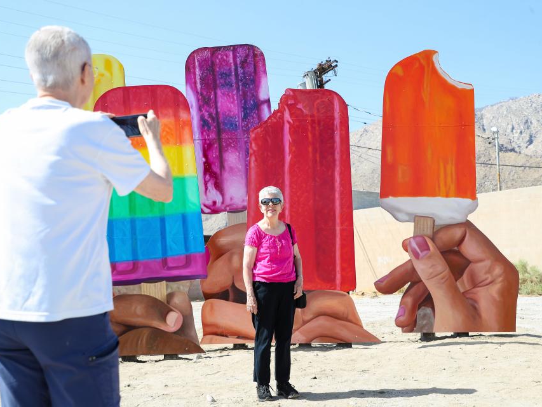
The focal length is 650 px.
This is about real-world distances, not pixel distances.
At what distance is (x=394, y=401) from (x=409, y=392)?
0.33 metres

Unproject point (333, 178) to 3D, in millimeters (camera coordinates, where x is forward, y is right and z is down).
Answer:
(7076, 680, -271)

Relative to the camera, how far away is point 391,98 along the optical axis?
7277 millimetres

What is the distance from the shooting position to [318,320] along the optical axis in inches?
273

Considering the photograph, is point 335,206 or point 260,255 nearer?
point 260,255

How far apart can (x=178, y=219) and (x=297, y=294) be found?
2342 mm

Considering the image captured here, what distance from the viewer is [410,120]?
722 cm

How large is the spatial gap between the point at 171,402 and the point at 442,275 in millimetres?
3492

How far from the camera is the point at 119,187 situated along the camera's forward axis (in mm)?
1787

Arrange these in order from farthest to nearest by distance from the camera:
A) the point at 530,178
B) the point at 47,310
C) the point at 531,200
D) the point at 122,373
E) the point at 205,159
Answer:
the point at 530,178 > the point at 531,200 > the point at 205,159 > the point at 122,373 > the point at 47,310

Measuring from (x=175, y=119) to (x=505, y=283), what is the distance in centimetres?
396

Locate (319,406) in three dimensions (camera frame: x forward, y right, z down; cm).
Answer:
(446, 33, 138)

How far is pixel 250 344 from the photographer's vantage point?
7315mm

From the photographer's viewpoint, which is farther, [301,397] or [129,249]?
[129,249]

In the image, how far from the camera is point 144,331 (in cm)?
675

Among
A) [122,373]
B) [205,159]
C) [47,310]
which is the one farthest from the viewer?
[205,159]

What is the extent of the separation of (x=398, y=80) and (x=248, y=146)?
182 cm

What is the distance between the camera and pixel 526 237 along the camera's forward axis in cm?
1535

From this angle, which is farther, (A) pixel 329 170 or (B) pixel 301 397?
(A) pixel 329 170

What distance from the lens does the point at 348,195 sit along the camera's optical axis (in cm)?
705

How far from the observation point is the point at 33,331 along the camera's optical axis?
1671 mm

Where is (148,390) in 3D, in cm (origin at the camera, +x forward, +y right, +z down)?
(525, -98, 150)

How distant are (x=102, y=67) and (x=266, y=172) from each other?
2269 millimetres
